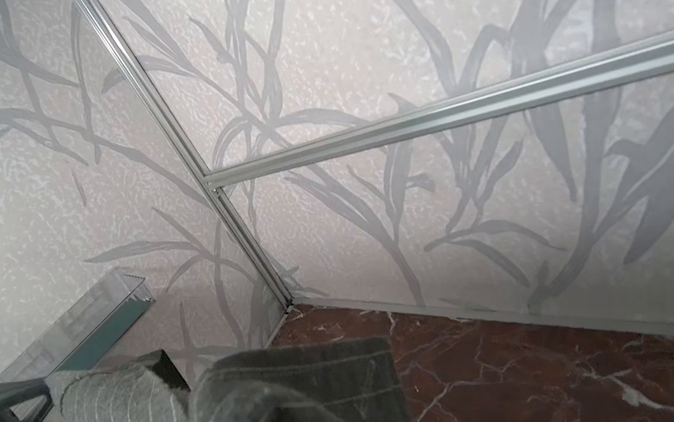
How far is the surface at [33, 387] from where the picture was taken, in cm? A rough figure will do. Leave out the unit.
32
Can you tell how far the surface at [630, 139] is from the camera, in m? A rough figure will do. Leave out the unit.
0.59
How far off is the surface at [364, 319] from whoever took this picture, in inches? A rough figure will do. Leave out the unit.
37
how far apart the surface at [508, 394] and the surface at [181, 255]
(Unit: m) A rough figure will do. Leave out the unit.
0.69
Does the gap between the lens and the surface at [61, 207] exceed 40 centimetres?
yes
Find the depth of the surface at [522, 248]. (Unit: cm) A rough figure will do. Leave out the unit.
75
